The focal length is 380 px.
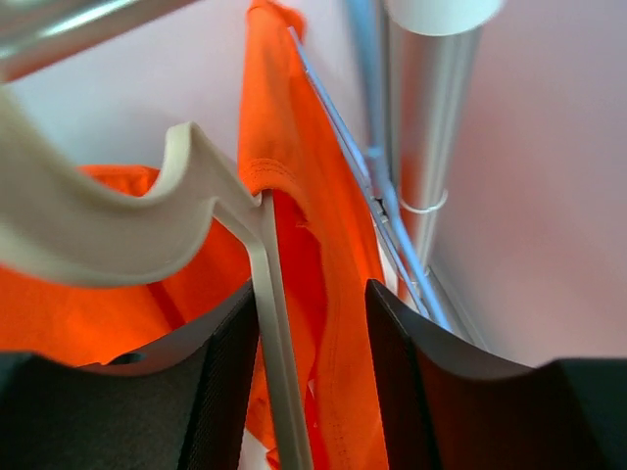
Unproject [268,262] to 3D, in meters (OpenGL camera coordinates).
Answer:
(-0.016, -0.008, -0.129)

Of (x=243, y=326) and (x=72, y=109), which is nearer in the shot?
(x=243, y=326)

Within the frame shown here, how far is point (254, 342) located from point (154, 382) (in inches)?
3.06

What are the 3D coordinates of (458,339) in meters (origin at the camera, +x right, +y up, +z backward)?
(0.033, -0.024, -0.089)

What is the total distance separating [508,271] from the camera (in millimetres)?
371

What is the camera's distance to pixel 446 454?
0.213 feet

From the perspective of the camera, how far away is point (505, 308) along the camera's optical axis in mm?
416

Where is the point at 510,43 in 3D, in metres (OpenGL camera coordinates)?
(0.123, 0.124, -0.242)

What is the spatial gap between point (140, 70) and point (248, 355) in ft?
1.002

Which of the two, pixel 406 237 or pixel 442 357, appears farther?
pixel 406 237

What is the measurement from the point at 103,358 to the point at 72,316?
1.61 inches

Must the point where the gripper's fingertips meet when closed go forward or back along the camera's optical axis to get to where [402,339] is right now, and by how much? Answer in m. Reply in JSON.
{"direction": "back", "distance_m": 0.062}

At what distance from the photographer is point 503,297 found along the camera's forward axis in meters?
0.406

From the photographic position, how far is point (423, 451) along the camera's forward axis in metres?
0.073

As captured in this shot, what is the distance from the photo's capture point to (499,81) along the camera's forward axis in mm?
269

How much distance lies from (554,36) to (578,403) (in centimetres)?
24.0

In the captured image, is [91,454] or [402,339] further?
[402,339]

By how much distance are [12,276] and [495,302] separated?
1.425 ft

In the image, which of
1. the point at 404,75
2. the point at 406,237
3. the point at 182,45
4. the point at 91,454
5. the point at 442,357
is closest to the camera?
the point at 91,454

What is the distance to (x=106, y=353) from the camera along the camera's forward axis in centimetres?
26.1

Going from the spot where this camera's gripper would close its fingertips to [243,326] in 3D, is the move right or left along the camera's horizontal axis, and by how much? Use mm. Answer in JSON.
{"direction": "left", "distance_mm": 21}

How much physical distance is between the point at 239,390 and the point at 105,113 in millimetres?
336

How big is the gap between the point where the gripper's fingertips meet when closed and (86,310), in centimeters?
17.9

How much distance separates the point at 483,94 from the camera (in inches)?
11.50

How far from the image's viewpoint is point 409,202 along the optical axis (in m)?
0.170

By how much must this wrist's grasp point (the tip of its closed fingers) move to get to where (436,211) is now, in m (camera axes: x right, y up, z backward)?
(0.057, 0.029, -0.030)

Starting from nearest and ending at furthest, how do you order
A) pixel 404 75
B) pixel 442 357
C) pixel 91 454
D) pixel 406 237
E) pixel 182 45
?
pixel 91 454
pixel 442 357
pixel 404 75
pixel 406 237
pixel 182 45
